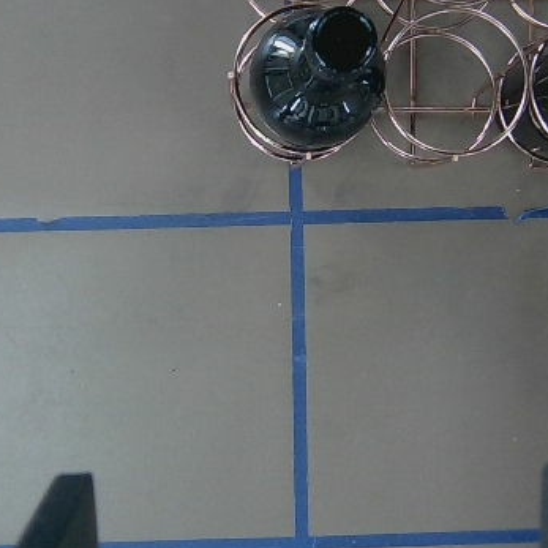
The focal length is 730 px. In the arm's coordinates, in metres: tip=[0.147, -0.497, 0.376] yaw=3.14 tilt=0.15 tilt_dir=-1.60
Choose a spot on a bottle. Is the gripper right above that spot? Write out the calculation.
Bottle: pixel (338, 76)
Spot straight below the gripper: (276, 324)
Error right in the picture ≈ 0.021 m
Error up in the picture ≈ 0.121 m
Picture right, in the arm's axes = (cos(yaw), sin(yaw)) = (cos(3.14), sin(3.14)) = (-1.000, 0.002)
Picture up, in the arm's axes = (-sin(yaw), cos(yaw)) = (-0.002, -1.000)
Move = error right × picture right + error up × picture up = 0.021 × (-1.000, 0.002) + 0.121 × (-0.002, -1.000) = (-0.021, -0.121) m
New position = tip + move = (0.147, -0.497) + (-0.021, -0.121) = (0.126, -0.618) m
Length of the move = √((-0.021)² + (-0.121)²) = 0.123 m
Lined up (within 0.02 m)? 0.123 ≥ 0.02, so no
